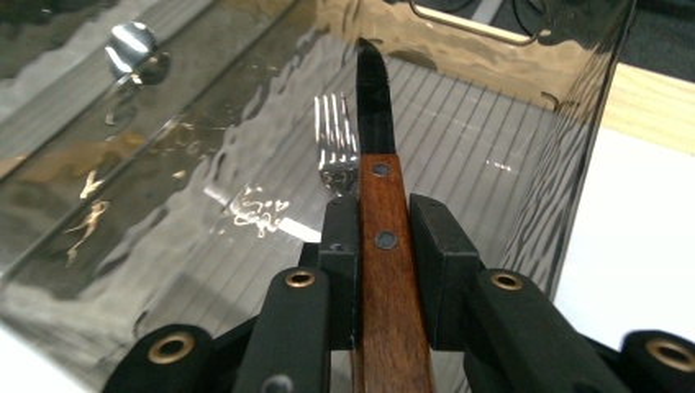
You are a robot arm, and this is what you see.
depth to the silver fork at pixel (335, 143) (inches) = 8.7
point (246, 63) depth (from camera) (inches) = 6.8
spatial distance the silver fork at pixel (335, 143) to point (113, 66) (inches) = 6.9
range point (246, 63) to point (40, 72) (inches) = 8.3
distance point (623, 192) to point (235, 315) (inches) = 9.0
